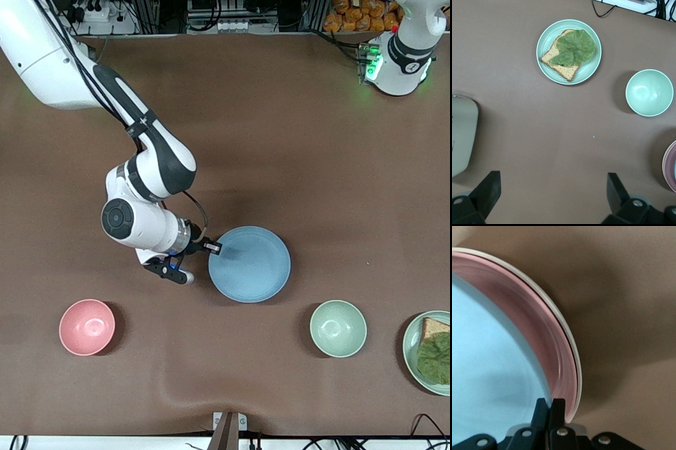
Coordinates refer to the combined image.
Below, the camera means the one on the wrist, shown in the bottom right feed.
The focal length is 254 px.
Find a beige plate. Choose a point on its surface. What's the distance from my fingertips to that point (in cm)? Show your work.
Where the fingertips would meet: at (551, 411), depth ≈ 16.4 cm
Beige plate: at (568, 338), depth ≈ 18.5 cm
Forward = object depth - fingertip depth = 18.5 - 16.4 = 2.1 cm
Right of the fingertips ≈ 1.1 cm
Down from the fingertips ≈ -4.5 cm
Total distance = sqrt(forward^2 + right^2 + down^2) = sqrt(2.1^2 + 1.1^2 + (-4.5)^2) = 5.1 cm
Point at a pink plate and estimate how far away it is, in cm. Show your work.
Position in the image: (553, 341)
Edges: (462, 248), (582, 387)
Apparent size = sqrt((582 - 462)^2 + (387 - 248)^2) = 184 px
Actual size ≈ 14.1 cm
Depth = focal length * actual size / apparent size = 254 * 14.1 / 184 = 19.5 cm
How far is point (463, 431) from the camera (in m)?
0.198
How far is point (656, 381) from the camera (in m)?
0.201
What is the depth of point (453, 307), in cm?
15.2
